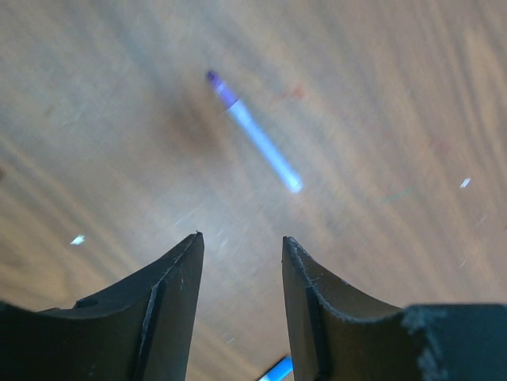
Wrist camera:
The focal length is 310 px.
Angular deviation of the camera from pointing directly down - 21°
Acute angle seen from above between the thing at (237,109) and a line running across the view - 52°
